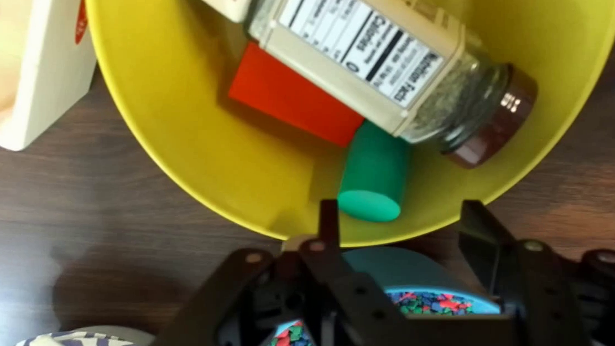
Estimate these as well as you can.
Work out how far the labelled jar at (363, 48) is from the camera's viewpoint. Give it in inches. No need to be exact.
Approximately 6 inches.

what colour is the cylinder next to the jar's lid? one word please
green

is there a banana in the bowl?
no, there's no banana

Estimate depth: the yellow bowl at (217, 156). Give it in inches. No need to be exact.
Approximately 7 inches.

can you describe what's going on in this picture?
a big yellow bowl sits on a dark wood-look surface with a labelled jar, a red block and a green cylinder inside. black gripper parts reach in from the bottom, over a blue container of small colourful bits. parts of a white object and a patterned item show at the left side.

